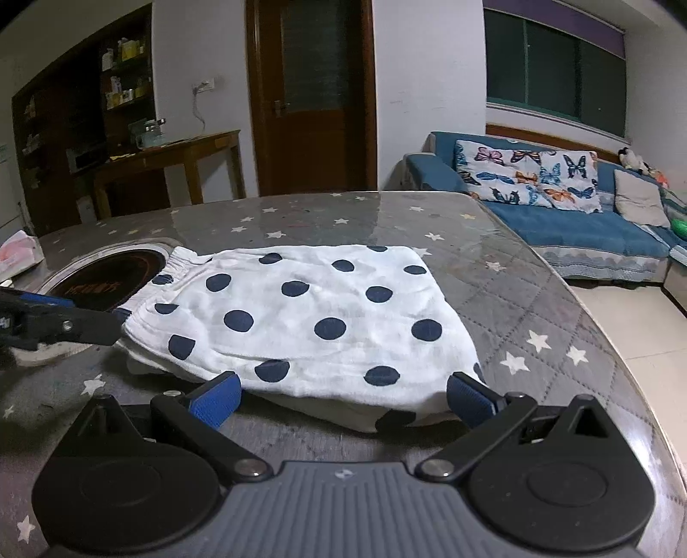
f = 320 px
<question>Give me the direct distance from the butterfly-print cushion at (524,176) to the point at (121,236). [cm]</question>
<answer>213 centimetres</answer>
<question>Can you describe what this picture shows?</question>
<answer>A black gripper with blue pads faces a white cloth with dark polka dots on a grey star-patterned table, with a living room behind it.</answer>
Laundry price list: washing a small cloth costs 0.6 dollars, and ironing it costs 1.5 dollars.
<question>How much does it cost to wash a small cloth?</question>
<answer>0.6 dollars</answer>
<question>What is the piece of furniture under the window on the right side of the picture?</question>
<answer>A blue sofa</answer>
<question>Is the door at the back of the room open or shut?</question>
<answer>Shut</answer>
